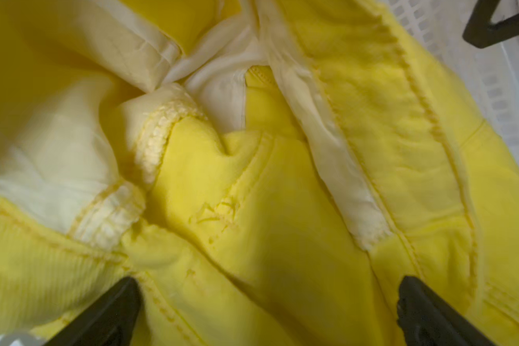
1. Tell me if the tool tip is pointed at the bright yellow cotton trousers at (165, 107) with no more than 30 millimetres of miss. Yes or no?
no
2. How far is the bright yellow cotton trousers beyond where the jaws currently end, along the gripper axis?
49 millimetres
